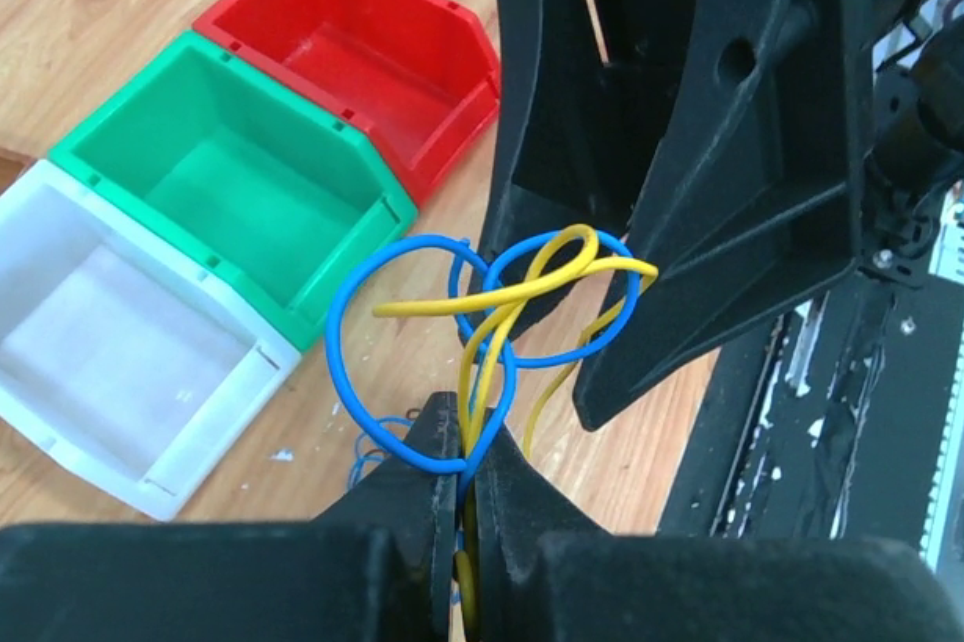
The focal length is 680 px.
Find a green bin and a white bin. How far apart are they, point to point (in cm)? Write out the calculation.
Green bin: at (220, 158), depth ≈ 48.1 cm
White bin: at (85, 331), depth ≈ 43.1 cm
Difference across the image ≈ 14.1 cm
Depth difference = 48.1 − 43.1 = 5.0 cm
Distance = √(difference across the image² + depth difference²) = √(14.1² + 5.0²) = 15.0 cm
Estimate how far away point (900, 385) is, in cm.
45.6
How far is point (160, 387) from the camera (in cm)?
42.2
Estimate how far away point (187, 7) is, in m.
0.531
